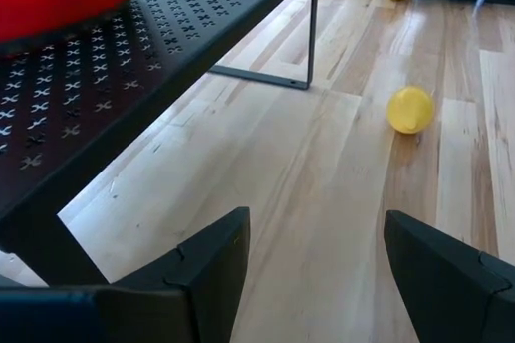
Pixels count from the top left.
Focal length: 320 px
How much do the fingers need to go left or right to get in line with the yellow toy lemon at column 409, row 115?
10.0cm right
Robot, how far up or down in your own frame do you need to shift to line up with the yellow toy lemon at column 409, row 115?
0.4cm up
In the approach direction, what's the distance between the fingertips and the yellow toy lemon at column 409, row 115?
~20.4cm
